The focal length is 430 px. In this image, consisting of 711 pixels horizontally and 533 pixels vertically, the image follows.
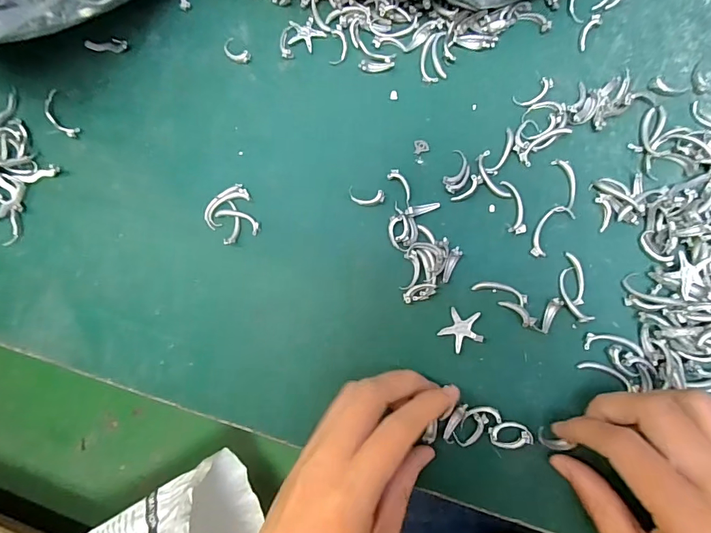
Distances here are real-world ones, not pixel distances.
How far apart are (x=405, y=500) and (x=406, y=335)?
0.08 metres

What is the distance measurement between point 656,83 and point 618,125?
0.100 feet

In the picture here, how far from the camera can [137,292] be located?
272 mm

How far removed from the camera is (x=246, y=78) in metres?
0.28

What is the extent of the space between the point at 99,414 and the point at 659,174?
1183mm

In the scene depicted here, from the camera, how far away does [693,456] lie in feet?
0.59

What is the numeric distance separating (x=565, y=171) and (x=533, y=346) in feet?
0.33

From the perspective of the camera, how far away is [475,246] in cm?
24.7

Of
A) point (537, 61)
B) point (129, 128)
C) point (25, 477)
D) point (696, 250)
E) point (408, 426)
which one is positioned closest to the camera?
point (408, 426)

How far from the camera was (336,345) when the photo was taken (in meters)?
0.25

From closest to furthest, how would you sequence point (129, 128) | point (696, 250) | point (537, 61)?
point (696, 250) → point (537, 61) → point (129, 128)

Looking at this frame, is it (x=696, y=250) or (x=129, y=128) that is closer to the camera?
(x=696, y=250)

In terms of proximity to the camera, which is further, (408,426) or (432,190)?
(432,190)

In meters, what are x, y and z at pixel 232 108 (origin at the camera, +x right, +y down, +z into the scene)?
(-0.080, -0.103, 0.279)

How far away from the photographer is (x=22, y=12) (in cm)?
23.9

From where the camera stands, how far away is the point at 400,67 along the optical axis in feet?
0.86

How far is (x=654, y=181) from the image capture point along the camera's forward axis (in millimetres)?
240

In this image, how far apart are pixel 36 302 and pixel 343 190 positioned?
0.21 metres

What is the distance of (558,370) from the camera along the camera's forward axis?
236 mm

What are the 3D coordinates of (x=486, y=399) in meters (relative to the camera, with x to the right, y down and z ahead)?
(0.073, 0.074, 0.238)

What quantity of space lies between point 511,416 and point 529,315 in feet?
0.19

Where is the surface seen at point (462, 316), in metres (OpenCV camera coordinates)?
(0.061, 0.028, 0.244)

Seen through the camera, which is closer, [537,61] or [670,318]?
[670,318]
